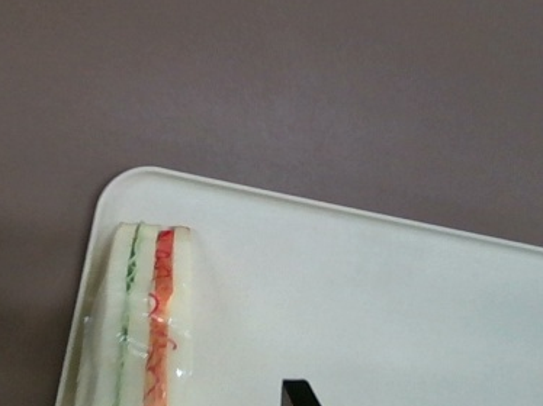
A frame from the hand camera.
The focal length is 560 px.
Judging from the image, how far is the cream tray seen at (385,321) from the surface at (15,386)?
[a] 0.256 meters
[b] 0.126 meters
=> a
Judging from the image, how far is the sandwich seen at (138,342) from the surface at (26,382)?
[a] 0.237 meters
[b] 0.101 meters
[c] 0.155 meters
=> b
Judging from the image, how far is the surface at (143,390) from the surface at (270,340)?
[a] 0.121 meters
[b] 0.069 meters
[c] 0.210 meters
[d] 0.040 meters
=> a
Judging from the image, how far is the surface at (172,126) from the surface at (221,116)?
[a] 0.035 meters
[b] 0.074 meters
[c] 0.051 meters
=> a
